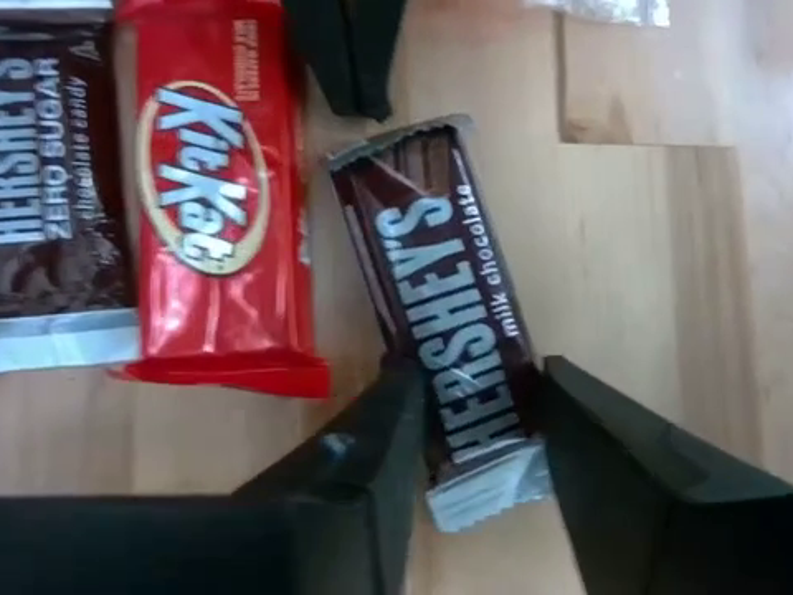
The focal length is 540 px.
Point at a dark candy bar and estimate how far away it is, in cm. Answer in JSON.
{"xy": [407, 190], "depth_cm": 8.8}
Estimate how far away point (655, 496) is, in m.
0.06
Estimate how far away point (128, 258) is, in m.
0.09
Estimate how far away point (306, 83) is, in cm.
9.5
